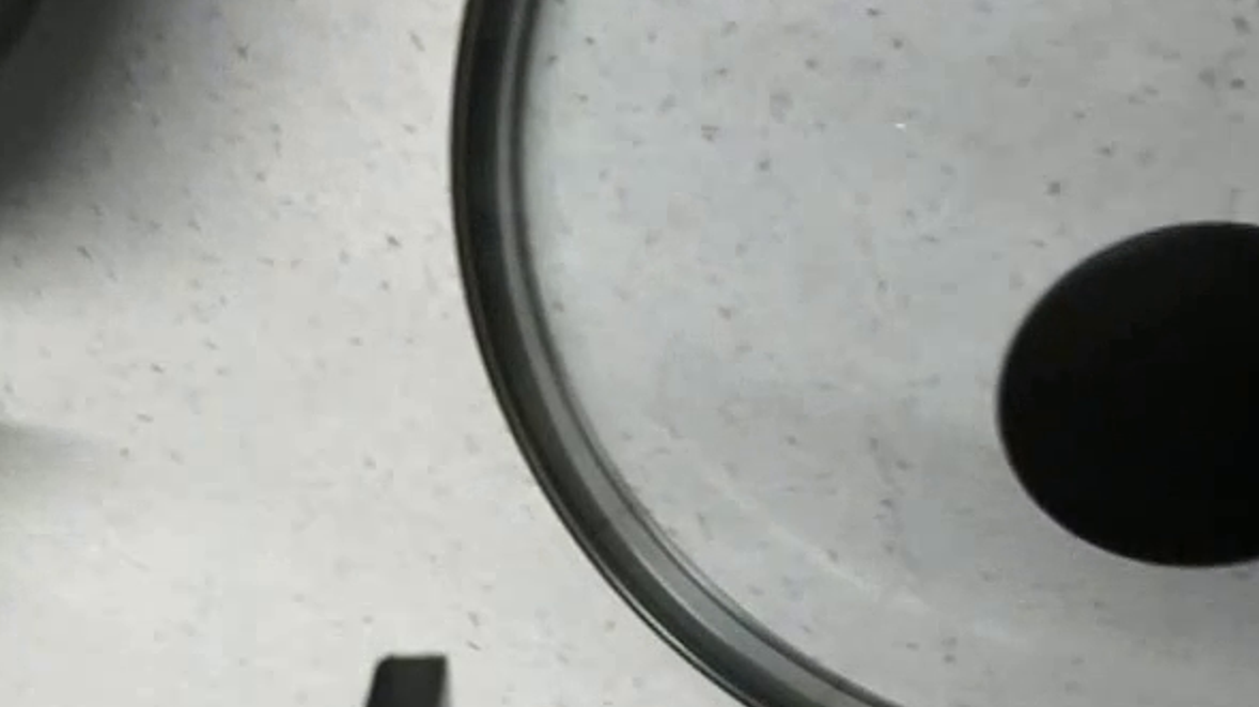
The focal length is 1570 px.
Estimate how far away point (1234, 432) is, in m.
0.239
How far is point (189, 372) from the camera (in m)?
0.377
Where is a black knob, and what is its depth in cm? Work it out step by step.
Location: (1206, 394)
Opposite edges: (1205, 223), (1205, 567)
Size in the image = 567 - 223 = 344 px
Real size ≈ 5.5 cm
Distance = focal length · real size / size in the image = 1570 · 5.5 / 344 = 25.1 cm
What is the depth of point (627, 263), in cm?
32.6
